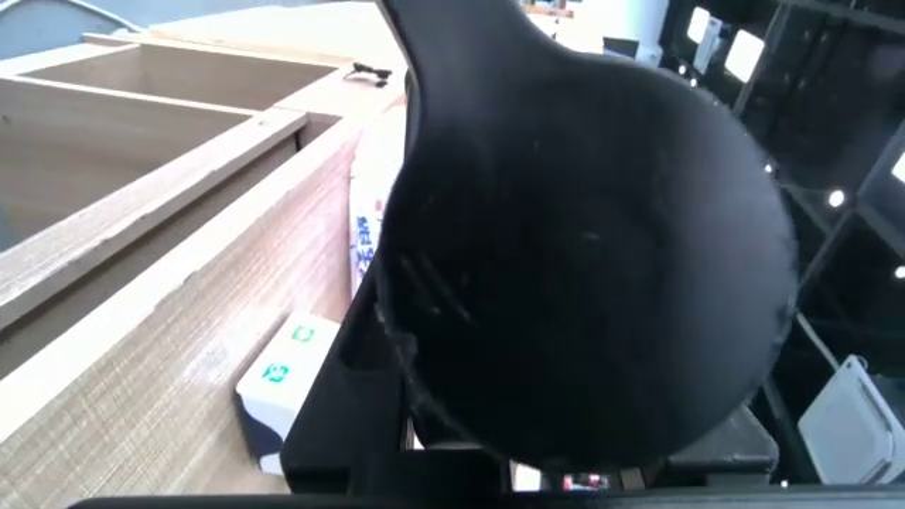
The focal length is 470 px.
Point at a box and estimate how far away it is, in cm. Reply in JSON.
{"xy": [277, 381], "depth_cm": 35.9}
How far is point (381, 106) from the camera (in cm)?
58.3
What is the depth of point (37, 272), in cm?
27.9
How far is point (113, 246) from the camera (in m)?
0.318
